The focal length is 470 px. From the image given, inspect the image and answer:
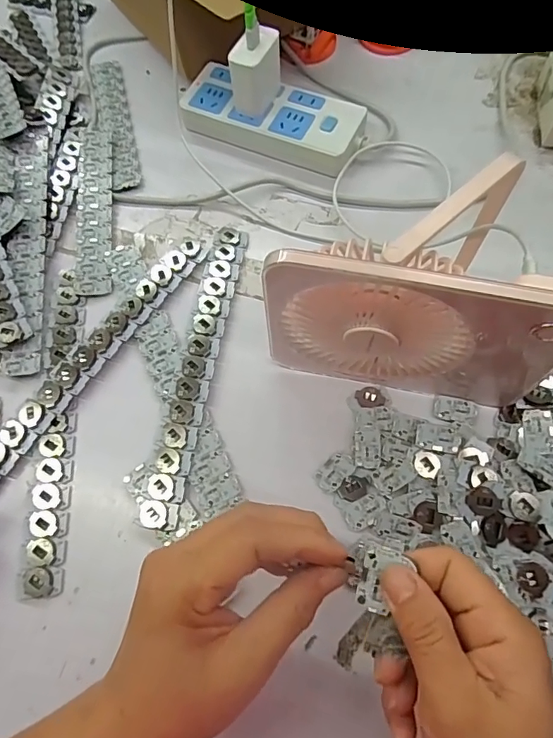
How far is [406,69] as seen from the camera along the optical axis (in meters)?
0.49

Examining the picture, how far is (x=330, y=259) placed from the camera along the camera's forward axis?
246 millimetres

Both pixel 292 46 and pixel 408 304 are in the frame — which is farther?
pixel 292 46

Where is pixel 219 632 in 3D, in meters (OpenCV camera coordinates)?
(-0.025, 0.115, 0.206)

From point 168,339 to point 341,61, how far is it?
1.168ft

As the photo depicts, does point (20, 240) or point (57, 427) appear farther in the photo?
point (20, 240)

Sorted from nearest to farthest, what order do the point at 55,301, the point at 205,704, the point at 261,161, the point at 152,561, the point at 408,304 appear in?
the point at 205,704, the point at 152,561, the point at 408,304, the point at 55,301, the point at 261,161

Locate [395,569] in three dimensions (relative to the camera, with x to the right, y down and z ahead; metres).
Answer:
(0.056, 0.095, 0.223)

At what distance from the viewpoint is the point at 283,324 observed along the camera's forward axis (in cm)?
31.2

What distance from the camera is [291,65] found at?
19.23 inches

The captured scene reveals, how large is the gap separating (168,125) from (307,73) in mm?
155

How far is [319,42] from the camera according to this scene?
497 millimetres

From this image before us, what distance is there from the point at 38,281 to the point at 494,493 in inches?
14.99

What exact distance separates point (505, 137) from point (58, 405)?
46.4 cm

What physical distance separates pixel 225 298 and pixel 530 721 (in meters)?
0.31

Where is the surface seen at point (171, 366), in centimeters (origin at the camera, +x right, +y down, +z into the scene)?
(-8.1, -0.2, 36.4)

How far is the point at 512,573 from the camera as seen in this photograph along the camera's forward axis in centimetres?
29.6

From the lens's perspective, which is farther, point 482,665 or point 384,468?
point 384,468

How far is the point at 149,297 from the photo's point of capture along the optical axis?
1.260 feet

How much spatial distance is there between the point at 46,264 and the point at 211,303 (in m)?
0.15

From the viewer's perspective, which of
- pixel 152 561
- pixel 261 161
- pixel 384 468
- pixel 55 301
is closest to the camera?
pixel 152 561

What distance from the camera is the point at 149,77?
499 millimetres

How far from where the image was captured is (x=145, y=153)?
45.9 cm
